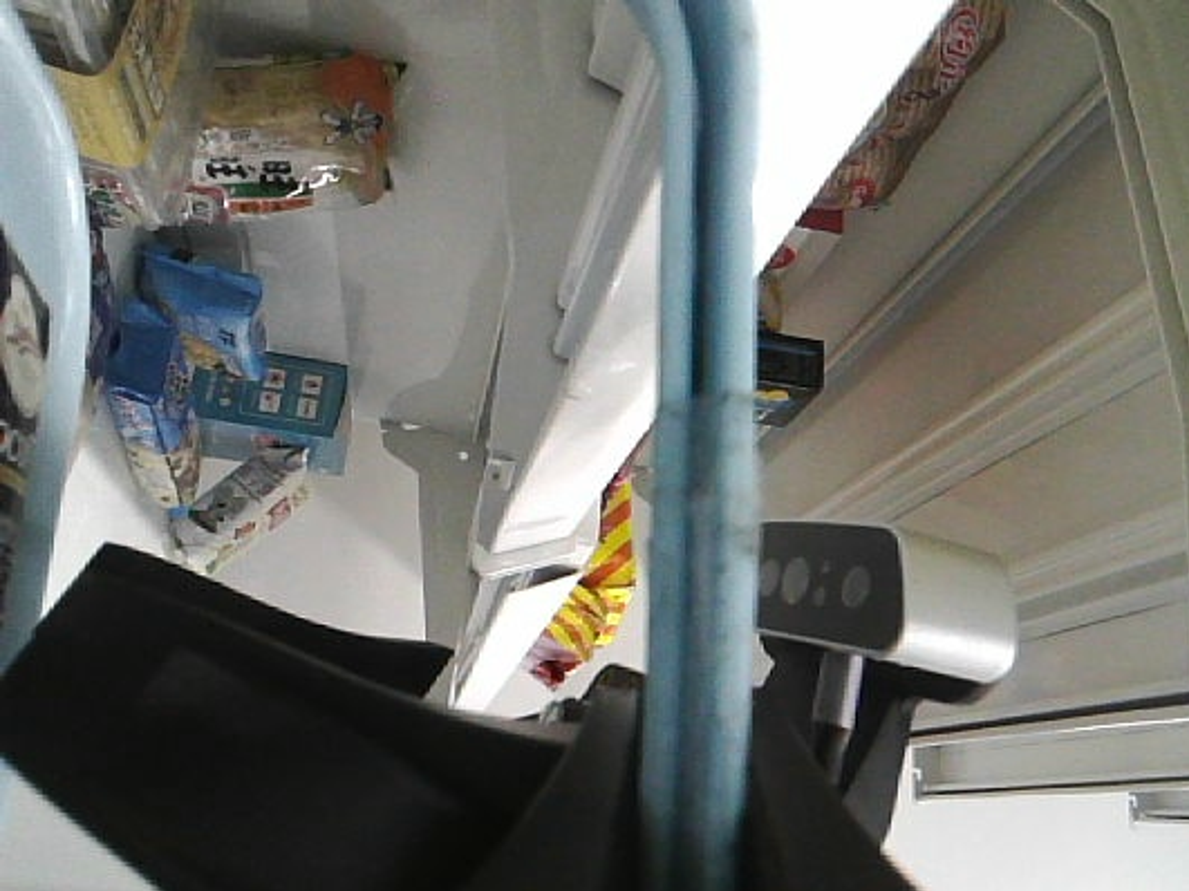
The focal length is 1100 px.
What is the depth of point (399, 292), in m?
0.97
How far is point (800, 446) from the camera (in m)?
1.10
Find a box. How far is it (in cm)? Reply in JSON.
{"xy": [296, 408], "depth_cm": 109.9}
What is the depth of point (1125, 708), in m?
0.51
